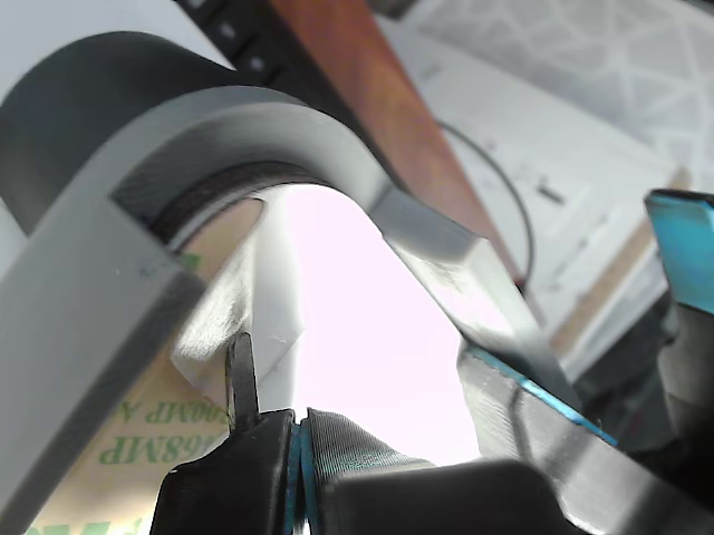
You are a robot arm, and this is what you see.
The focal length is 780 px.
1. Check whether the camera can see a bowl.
no
